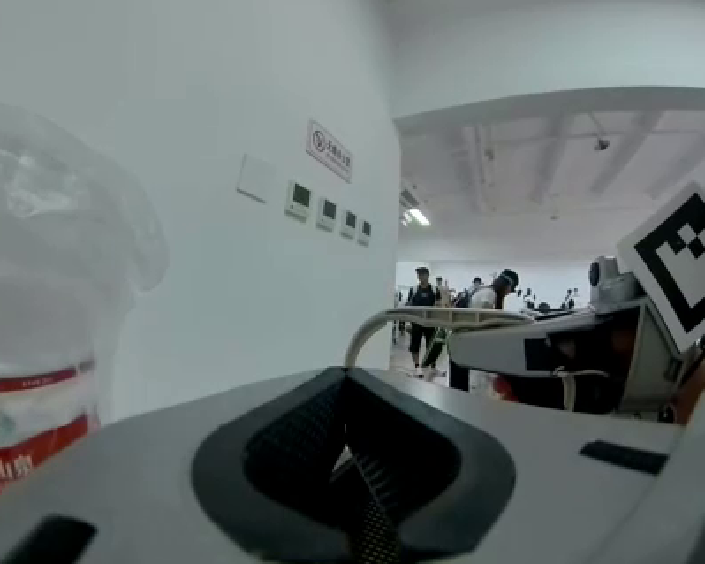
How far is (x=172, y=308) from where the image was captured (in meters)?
0.400

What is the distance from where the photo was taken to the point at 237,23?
405 millimetres

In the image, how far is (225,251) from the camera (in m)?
0.487

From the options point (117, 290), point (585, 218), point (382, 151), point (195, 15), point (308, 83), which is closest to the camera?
point (117, 290)

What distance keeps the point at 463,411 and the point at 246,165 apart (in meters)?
0.579

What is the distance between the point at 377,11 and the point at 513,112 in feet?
3.259

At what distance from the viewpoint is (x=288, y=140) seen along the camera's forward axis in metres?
0.609

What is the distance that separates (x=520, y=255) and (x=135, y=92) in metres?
5.478

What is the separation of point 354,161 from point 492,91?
0.848 m

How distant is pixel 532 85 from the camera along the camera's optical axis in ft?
3.034

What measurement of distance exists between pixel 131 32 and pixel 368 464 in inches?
24.08

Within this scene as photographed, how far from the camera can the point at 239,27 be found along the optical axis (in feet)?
1.352

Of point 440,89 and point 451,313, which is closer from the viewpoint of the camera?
point 451,313

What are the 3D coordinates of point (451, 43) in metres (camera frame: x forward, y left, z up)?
(1.102, -0.588, 1.327)

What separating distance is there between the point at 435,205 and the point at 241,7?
197.92 inches

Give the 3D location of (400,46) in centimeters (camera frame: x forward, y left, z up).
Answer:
(125.1, -31.6, 143.4)

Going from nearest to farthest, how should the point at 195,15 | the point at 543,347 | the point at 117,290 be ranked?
the point at 543,347 → the point at 117,290 → the point at 195,15

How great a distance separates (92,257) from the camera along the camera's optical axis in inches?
5.58

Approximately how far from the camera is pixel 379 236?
3.701ft

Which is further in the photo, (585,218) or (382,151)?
(585,218)

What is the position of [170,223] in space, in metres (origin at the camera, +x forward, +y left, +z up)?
(0.383, 0.304, 0.090)

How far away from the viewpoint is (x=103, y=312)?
16.8 centimetres
